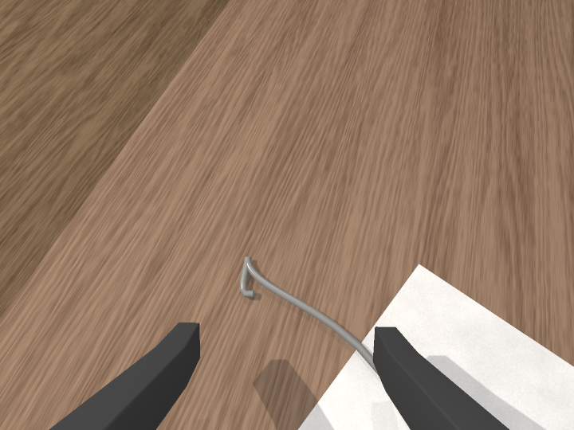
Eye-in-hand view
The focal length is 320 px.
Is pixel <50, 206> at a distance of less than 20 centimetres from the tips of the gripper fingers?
Nope

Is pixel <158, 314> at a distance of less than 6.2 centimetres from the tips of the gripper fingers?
Nope

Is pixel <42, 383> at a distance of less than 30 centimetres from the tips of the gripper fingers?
Yep

